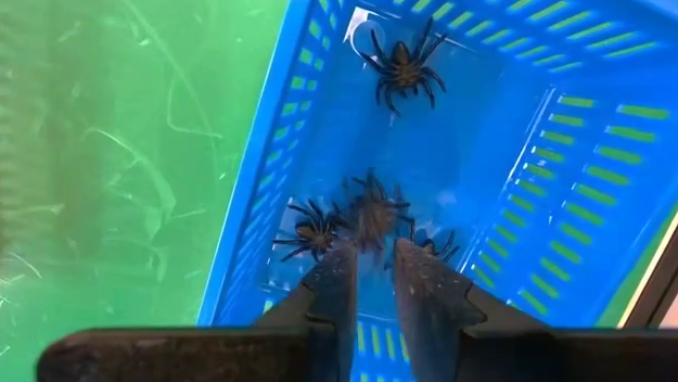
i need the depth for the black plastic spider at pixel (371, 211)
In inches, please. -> About 5.7 inches
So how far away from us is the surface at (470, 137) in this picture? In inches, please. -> About 5.5 inches
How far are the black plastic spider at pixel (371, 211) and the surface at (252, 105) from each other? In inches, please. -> About 2.5 inches
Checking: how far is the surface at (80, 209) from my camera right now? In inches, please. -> About 5.6 inches
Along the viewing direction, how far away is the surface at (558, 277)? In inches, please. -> About 4.5 inches
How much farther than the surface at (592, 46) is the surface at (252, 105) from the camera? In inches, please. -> About 1.3 inches
